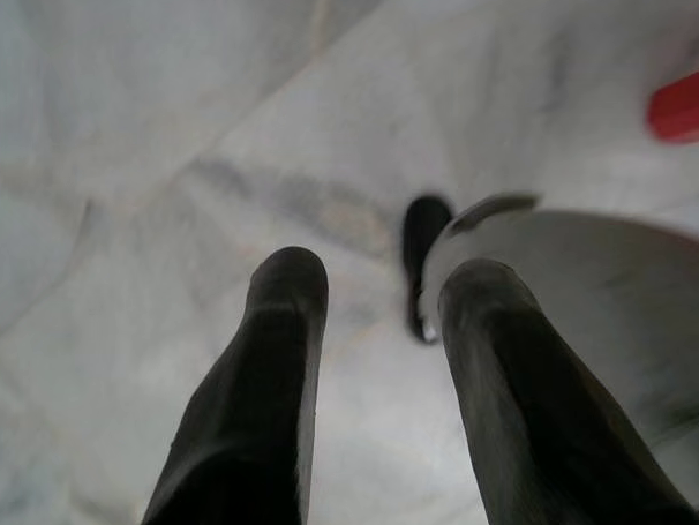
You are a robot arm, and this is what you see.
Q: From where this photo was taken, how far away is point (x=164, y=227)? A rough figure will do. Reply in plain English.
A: Looks like 64 cm.
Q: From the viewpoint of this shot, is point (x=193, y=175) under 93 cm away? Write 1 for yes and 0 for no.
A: 1
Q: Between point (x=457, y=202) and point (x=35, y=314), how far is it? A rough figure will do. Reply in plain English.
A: approx 61 cm
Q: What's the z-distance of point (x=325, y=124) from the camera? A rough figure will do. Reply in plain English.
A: Its depth is about 60 cm.
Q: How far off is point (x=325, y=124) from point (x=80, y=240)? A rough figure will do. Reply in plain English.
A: About 38 cm, straight-line.
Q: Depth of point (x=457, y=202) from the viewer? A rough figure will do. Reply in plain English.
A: 61 cm, roughly.
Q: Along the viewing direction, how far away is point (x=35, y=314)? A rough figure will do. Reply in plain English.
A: It's roughly 67 cm from the lens.
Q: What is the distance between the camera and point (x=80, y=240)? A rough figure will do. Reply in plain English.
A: Around 65 cm.
